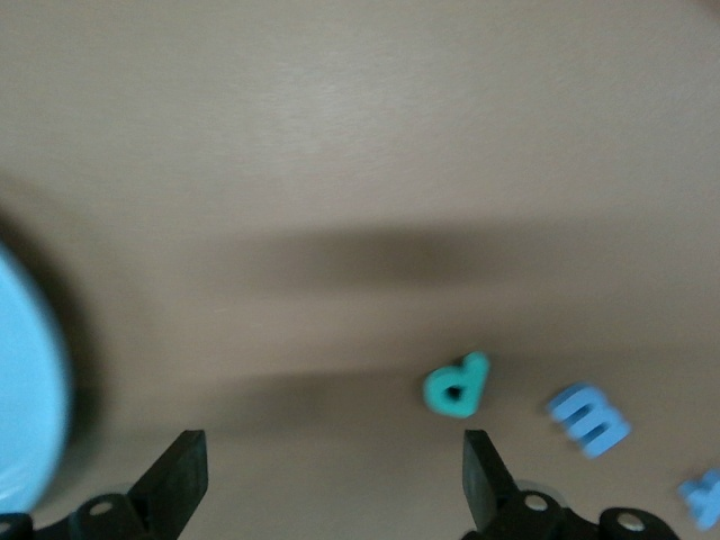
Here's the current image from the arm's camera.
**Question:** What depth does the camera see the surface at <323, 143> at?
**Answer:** 196 mm

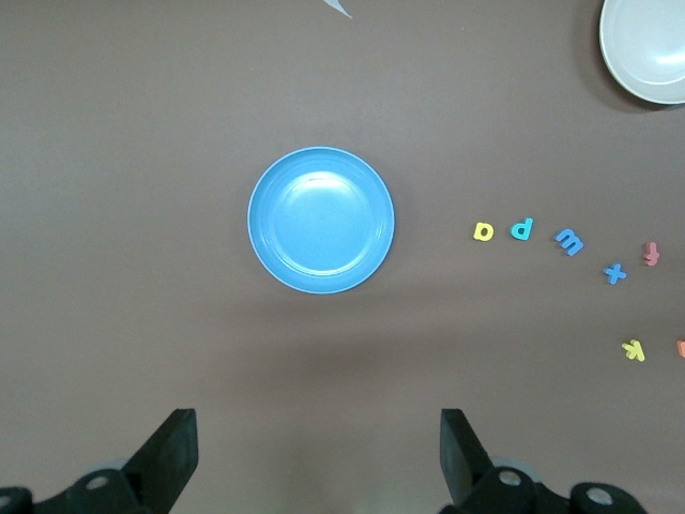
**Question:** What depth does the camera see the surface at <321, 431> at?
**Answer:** 627 mm

